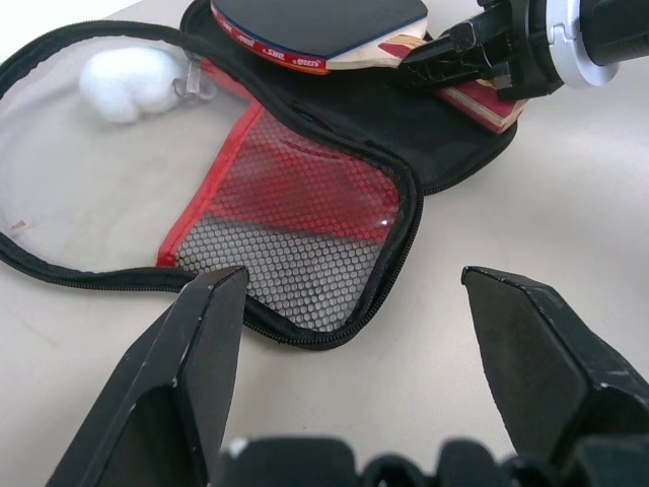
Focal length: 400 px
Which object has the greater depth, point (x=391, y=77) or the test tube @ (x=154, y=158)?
There isn't a test tube in this view.
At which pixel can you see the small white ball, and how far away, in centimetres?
(x=128, y=81), 25.8 cm
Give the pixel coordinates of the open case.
(x=294, y=244)
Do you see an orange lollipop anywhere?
No.
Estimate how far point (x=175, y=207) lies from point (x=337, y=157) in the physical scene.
That's roughly 9.8 cm.
